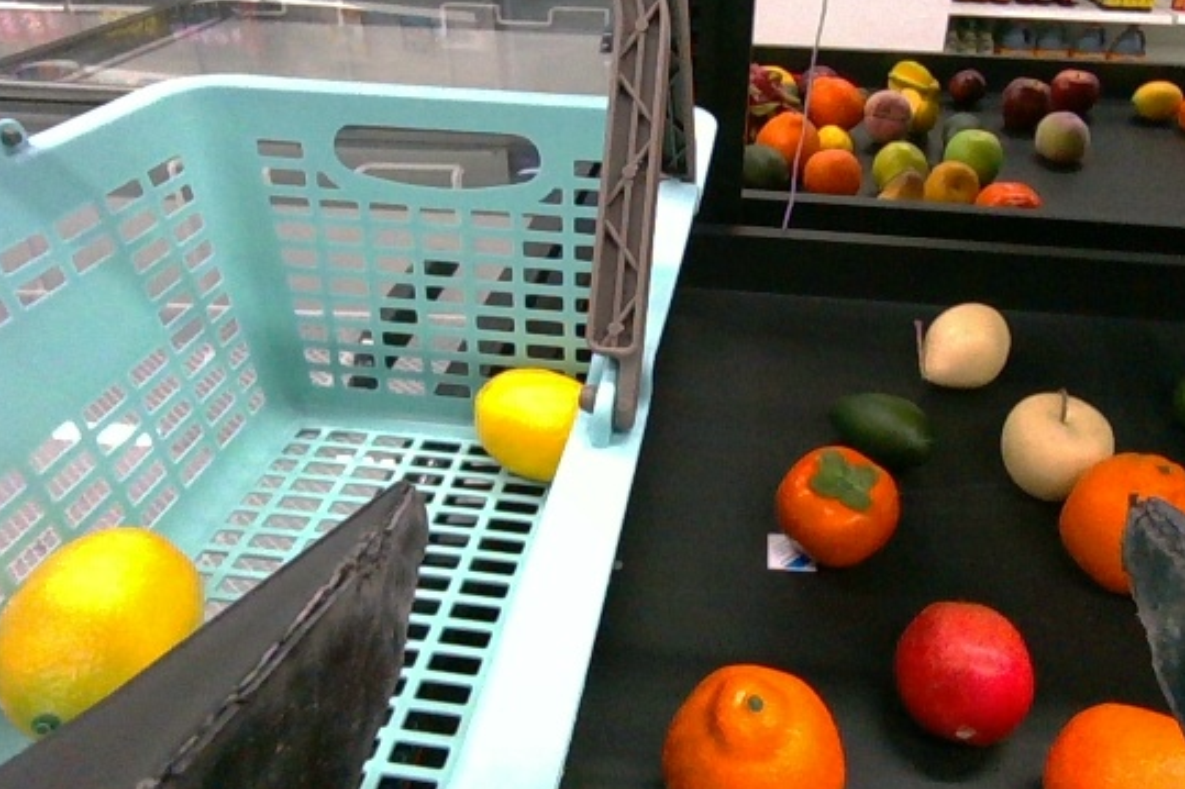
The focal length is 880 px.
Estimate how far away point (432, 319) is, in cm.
48.5
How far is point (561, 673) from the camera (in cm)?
15.9
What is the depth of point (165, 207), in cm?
41.5
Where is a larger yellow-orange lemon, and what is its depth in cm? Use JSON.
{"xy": [89, 623], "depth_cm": 30.7}
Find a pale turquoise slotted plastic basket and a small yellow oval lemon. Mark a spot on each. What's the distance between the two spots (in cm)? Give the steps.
Pale turquoise slotted plastic basket: at (260, 284), depth ≈ 47.3 cm
Small yellow oval lemon: at (526, 425), depth ≈ 44.1 cm
Difference in the image plane ≈ 16.7 cm
Depth difference = 47.3 − 44.1 = 3.2 cm
Total distance = √(difference in the image plane² + depth difference²) = √(16.7² + 3.2²) = 17.0 cm
